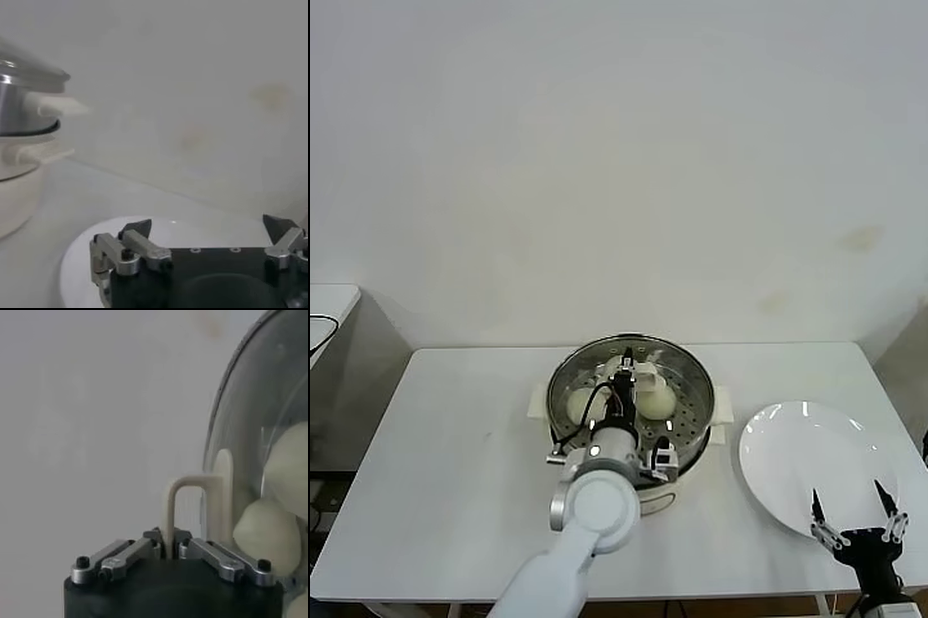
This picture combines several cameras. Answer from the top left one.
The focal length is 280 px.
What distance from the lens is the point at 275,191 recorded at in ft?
2.308

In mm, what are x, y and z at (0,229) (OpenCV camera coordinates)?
(-189, 95, 372)

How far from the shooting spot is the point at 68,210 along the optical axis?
0.499 meters

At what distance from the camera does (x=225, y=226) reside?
610 mm

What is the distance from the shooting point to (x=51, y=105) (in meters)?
0.321

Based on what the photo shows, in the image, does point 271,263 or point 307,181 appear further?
point 307,181

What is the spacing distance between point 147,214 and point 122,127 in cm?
24.5

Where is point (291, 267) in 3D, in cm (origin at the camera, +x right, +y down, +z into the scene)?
(7.6, 6.3, 14.2)

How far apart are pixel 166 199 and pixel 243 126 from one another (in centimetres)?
26.5

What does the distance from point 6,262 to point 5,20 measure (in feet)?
1.832

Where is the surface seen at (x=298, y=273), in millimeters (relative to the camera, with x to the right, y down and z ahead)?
(78, 64, 137)

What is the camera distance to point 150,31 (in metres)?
0.661

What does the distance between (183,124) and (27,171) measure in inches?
16.19

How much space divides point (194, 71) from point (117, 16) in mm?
216

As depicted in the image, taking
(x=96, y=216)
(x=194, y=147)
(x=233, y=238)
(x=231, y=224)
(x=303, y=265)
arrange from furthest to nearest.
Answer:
(x=194, y=147) > (x=231, y=224) > (x=233, y=238) > (x=96, y=216) > (x=303, y=265)

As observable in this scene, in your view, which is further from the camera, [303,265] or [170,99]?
[170,99]

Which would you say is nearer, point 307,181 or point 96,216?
point 96,216

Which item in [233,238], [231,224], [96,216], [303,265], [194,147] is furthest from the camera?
[194,147]

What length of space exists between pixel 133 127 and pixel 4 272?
0.434 meters

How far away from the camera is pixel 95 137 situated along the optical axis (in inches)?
28.28

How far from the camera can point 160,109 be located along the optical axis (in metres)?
0.691

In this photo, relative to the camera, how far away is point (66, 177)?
62.2 cm

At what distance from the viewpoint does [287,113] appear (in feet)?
2.166
